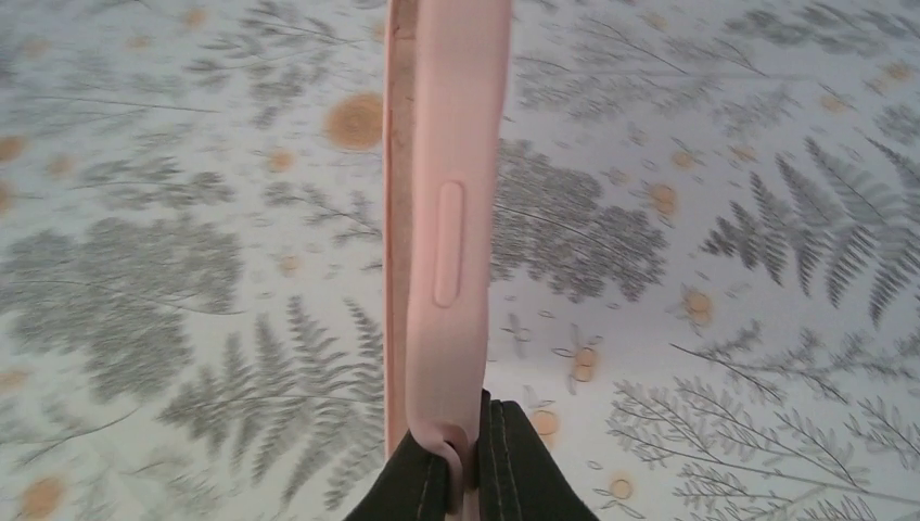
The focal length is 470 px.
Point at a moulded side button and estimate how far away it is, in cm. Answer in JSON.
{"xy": [451, 219], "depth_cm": 5.3}
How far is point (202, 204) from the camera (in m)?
0.271
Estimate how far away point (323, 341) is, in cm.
23.8
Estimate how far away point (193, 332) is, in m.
0.246
